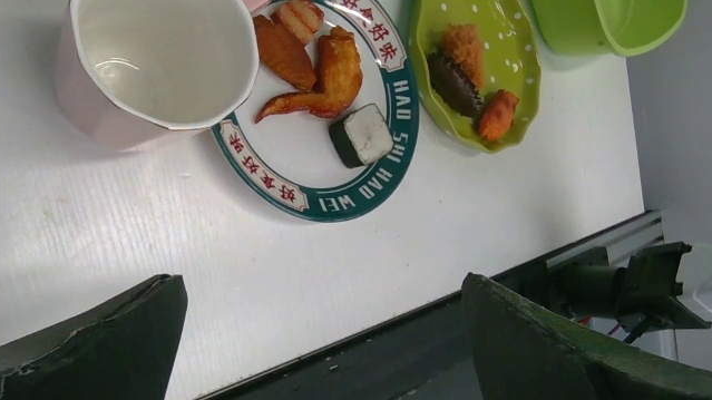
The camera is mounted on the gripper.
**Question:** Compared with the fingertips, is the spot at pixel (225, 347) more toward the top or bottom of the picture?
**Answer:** bottom

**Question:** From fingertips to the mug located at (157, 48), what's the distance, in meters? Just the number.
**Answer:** 0.200

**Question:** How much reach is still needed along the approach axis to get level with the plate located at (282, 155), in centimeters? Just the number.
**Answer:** 19.7

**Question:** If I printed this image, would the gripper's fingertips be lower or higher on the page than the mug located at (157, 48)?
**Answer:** lower

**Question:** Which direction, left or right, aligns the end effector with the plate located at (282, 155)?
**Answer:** left

